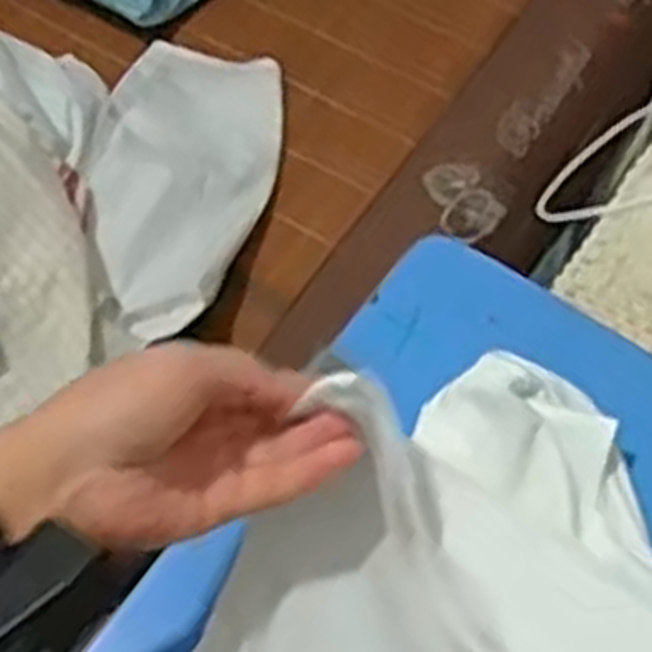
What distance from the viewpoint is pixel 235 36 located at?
1207 mm

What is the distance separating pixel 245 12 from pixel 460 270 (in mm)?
640

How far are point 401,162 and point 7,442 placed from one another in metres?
0.77

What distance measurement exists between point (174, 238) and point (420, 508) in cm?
59.9

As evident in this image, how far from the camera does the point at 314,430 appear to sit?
482 millimetres

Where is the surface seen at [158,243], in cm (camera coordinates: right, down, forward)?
(-13.9, -6.8, 104.0)

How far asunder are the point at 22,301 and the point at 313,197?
322 millimetres

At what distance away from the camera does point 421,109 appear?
46.83 inches

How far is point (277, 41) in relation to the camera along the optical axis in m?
1.22

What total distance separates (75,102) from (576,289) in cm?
55.0

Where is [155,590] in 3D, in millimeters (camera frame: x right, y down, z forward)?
(-79, 119, 594)

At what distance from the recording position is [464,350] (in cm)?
66.2

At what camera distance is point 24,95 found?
1028 mm

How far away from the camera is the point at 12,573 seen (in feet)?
1.27

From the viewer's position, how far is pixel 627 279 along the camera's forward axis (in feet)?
2.32

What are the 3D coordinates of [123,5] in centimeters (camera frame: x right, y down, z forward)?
(-19.5, -30.6, 117.4)

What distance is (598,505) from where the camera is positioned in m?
0.61

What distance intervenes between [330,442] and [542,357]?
0.21 meters
